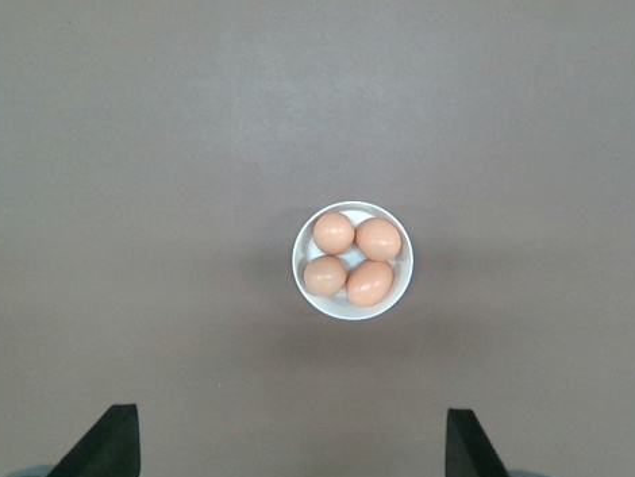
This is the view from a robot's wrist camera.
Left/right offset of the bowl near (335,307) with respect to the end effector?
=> Right: 0.7in.
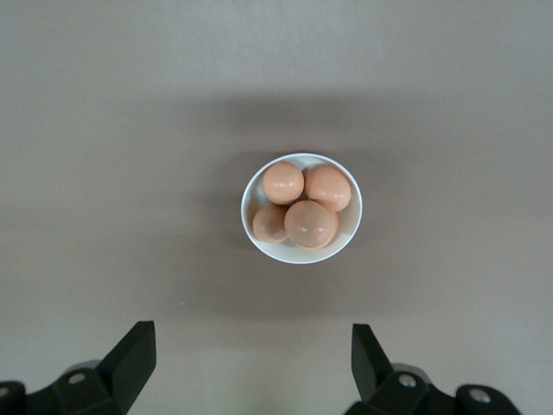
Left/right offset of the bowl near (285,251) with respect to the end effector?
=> Right: 0.8in.
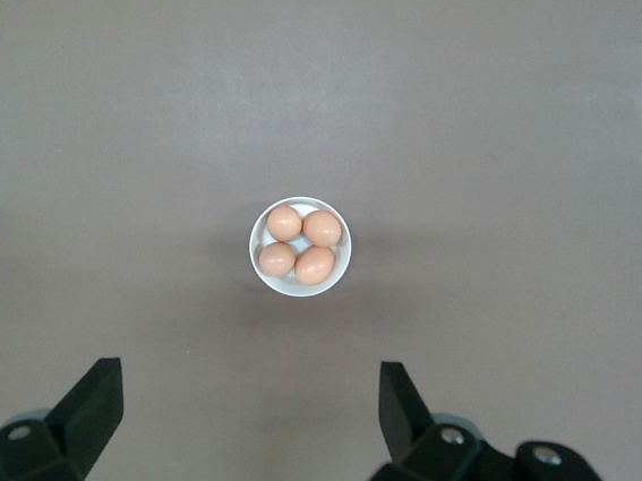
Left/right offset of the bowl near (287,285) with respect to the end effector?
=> Right: 0.7in.
